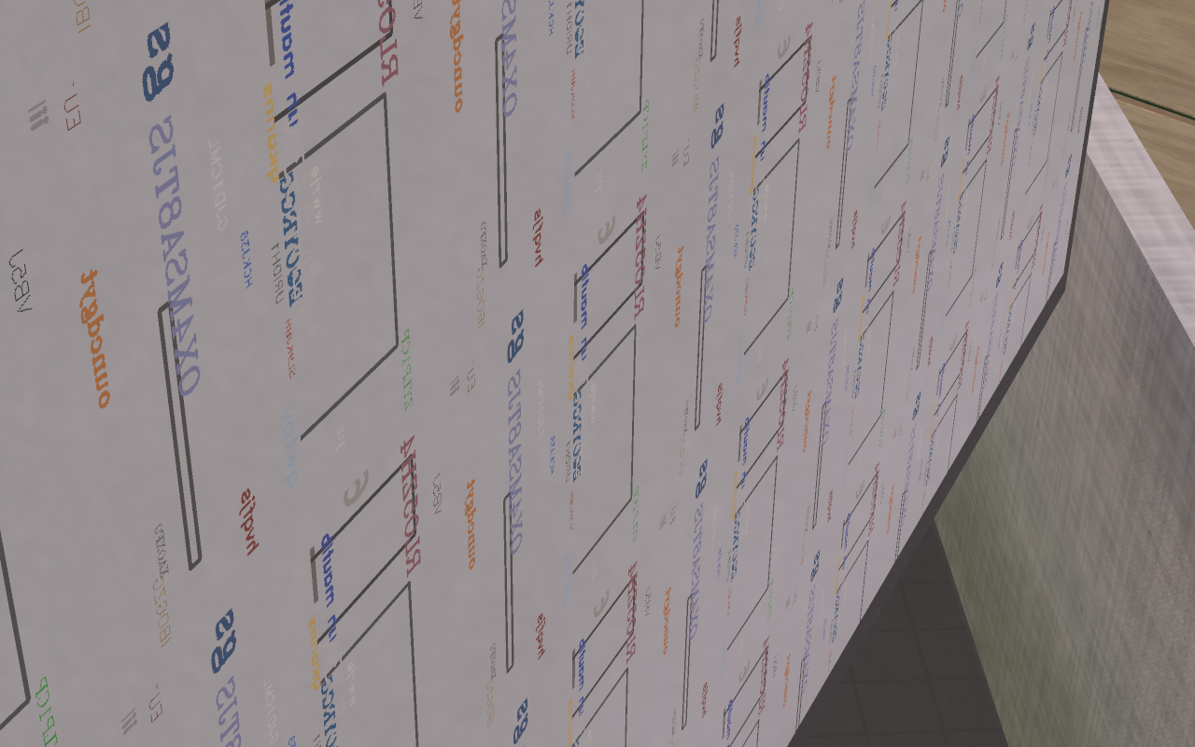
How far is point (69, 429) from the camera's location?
190 mm

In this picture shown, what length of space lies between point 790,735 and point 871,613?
57 mm

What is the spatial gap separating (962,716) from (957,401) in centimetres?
15.8

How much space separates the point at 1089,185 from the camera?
70.1cm

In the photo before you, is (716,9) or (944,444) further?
(944,444)

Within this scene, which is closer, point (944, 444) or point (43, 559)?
point (43, 559)

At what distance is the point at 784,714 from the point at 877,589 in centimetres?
6.3

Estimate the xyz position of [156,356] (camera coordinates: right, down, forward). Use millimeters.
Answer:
(-41, -2, 200)

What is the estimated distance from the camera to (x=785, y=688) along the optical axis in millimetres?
454

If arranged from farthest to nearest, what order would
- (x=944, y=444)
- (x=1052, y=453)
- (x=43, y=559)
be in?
(x=1052, y=453) > (x=944, y=444) > (x=43, y=559)

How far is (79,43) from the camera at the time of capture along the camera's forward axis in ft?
0.58

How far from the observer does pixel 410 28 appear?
0.753ft

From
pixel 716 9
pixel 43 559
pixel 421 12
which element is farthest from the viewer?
pixel 716 9

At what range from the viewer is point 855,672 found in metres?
0.68

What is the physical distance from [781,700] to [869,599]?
6.2cm

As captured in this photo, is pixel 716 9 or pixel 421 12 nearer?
pixel 421 12

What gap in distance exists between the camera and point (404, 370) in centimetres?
24.9

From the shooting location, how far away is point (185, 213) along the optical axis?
0.20 meters

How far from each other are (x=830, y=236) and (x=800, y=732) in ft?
0.44

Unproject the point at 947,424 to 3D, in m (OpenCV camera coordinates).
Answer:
(0.088, 0.013, 0.539)

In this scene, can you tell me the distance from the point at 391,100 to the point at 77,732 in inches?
2.92

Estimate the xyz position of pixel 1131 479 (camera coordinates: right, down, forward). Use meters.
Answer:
(0.166, 0.033, 0.665)

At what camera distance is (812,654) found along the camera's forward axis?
18.45 inches
